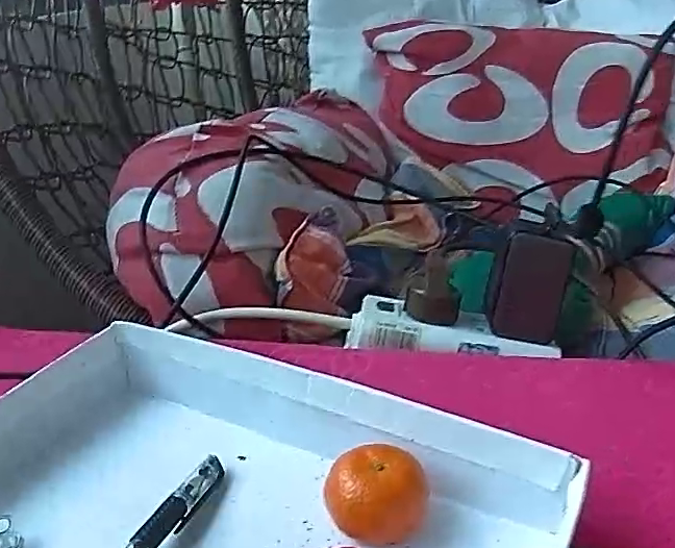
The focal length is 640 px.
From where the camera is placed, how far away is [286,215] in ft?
1.459

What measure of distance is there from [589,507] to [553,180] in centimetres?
46.9

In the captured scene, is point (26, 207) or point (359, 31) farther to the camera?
point (359, 31)

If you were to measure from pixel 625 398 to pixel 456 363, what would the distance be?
0.315 feet

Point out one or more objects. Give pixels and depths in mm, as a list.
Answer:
- mandarin (377, 494): 228 mm

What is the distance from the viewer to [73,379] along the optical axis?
0.310m

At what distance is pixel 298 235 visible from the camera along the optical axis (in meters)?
0.435

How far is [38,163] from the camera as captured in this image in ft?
1.511

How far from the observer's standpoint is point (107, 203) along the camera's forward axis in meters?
0.516

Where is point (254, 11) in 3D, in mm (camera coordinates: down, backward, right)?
(-341, -777, -99)

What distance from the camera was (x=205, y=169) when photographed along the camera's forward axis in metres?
0.440

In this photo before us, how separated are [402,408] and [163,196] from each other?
0.248 m

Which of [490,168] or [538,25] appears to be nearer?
[490,168]

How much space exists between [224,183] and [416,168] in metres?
0.281

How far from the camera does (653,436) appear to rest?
279 millimetres

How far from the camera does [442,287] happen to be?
14.88 inches

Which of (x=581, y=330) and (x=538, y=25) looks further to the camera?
(x=538, y=25)

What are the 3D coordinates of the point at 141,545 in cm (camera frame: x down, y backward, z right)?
(10.8, -23.2, -7.8)
